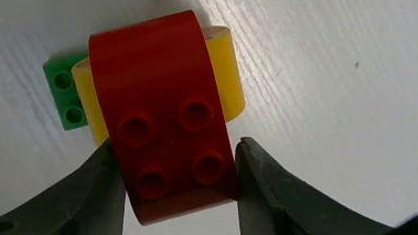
* **the red lego at (166, 115) width estimate:** 3 centimetres
* **the red lego at (166, 115) end-to-end length:** 6 centimetres
